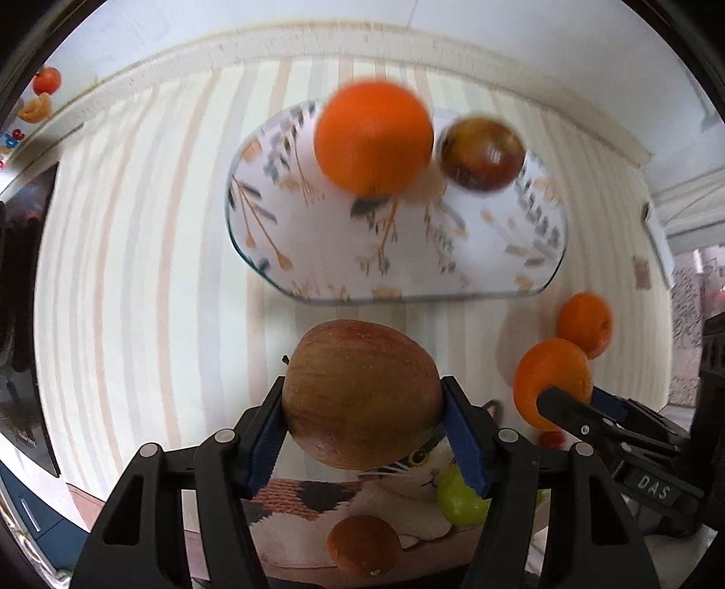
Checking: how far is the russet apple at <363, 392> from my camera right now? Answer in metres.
0.087
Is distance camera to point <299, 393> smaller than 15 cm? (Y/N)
Y.
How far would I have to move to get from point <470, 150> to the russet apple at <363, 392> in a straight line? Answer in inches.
6.6
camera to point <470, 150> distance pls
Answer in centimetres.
15.7
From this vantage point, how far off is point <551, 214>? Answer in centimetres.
20.1
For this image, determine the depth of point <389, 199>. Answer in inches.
7.6
